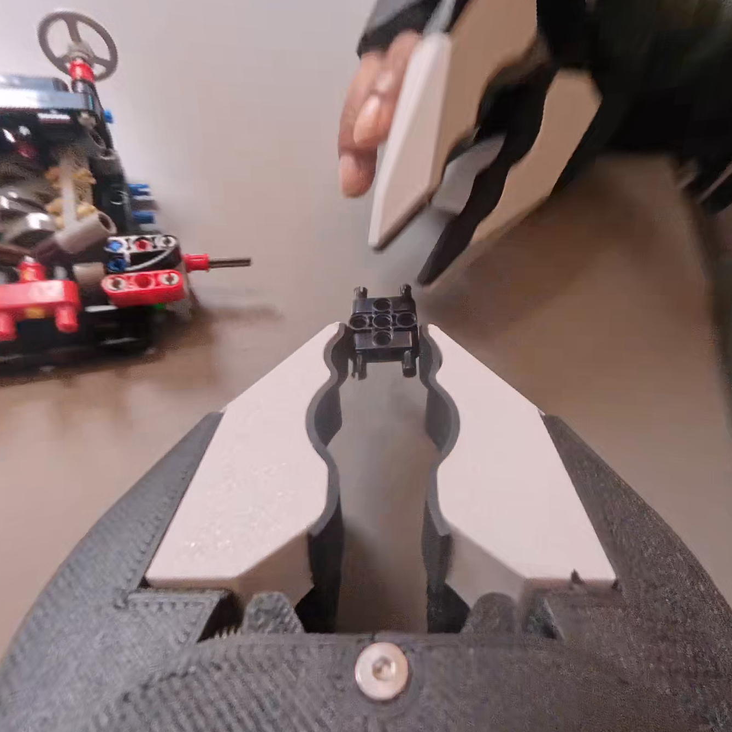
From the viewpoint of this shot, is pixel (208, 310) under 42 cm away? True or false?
true

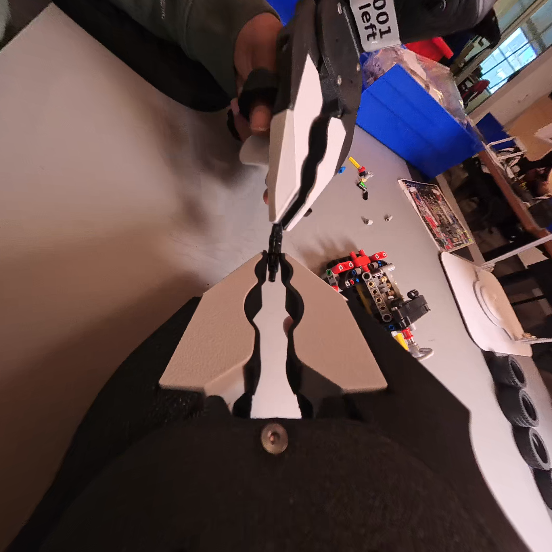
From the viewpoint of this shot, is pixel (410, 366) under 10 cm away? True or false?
true

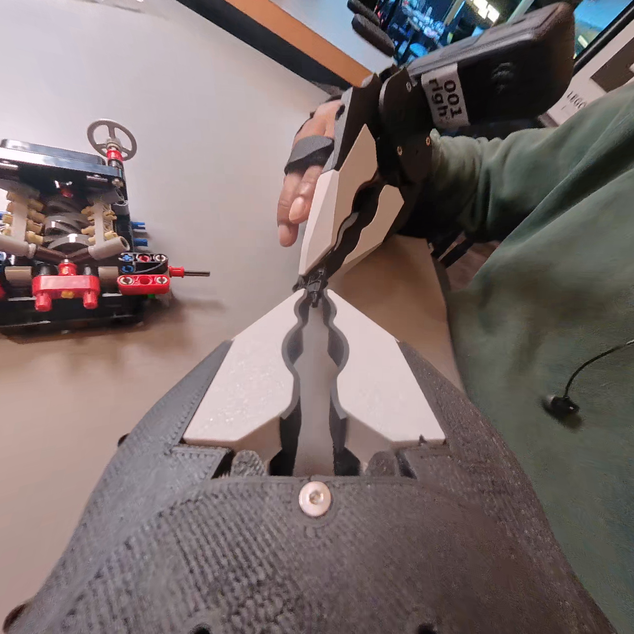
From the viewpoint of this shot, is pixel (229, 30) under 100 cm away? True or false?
true

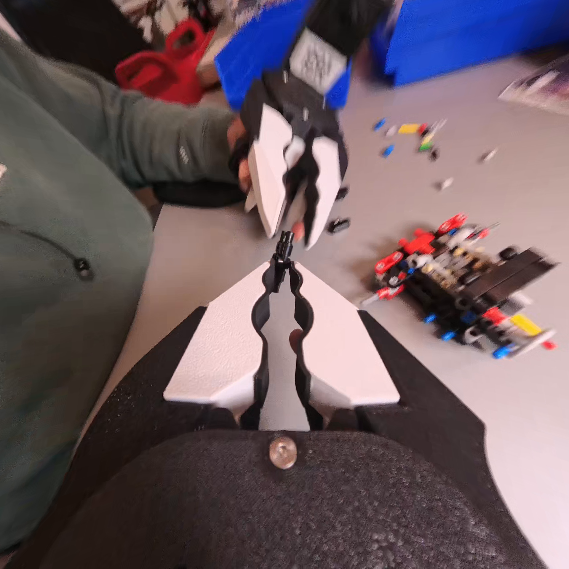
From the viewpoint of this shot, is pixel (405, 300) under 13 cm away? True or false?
false

